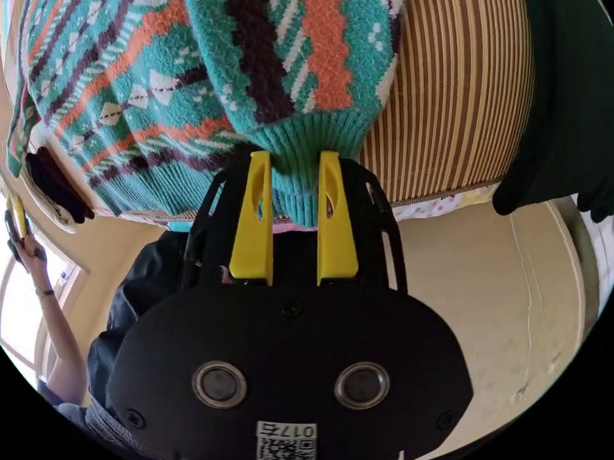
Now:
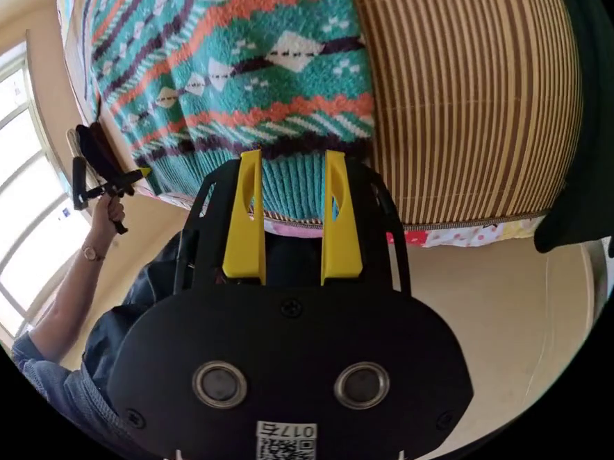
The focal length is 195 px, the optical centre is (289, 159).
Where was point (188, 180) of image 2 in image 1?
[147, 196]
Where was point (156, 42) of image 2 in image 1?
[92, 54]
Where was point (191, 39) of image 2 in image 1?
[128, 48]
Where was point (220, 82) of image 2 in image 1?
[165, 95]
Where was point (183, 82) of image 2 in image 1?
[126, 96]
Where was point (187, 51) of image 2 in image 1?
[125, 62]
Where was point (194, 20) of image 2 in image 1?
[130, 28]
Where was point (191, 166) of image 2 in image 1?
[147, 183]
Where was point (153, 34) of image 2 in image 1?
[89, 45]
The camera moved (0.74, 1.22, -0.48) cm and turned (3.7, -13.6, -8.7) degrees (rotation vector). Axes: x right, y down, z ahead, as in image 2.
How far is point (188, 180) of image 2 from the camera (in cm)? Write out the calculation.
Match in image 1: (147, 196)
Lens distortion: too large to triangulate
Depth by eye: about 27.6 cm
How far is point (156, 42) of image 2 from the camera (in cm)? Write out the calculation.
Match in image 1: (92, 54)
Lens distortion: too large to triangulate
Depth by eye: about 17.5 cm
